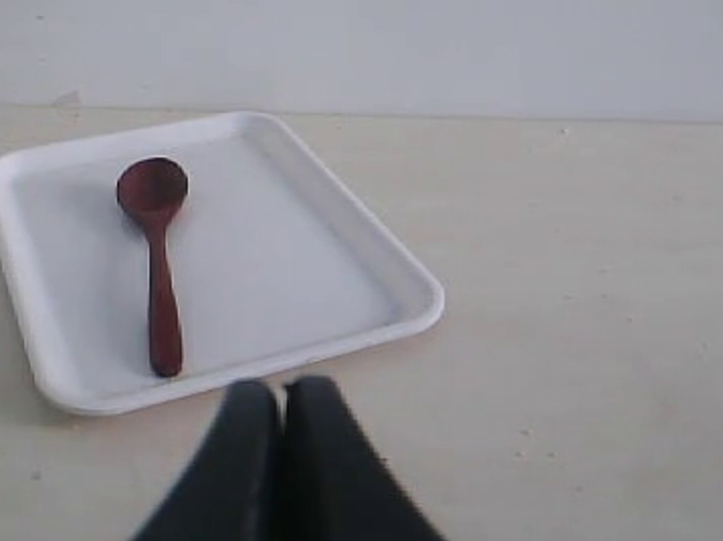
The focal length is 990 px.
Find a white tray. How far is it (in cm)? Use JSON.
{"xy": [289, 277], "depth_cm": 51.6}
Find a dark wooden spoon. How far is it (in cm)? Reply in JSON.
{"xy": [156, 184], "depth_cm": 57.5}
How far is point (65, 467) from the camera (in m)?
0.40
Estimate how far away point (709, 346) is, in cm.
46.5
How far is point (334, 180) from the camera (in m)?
0.58
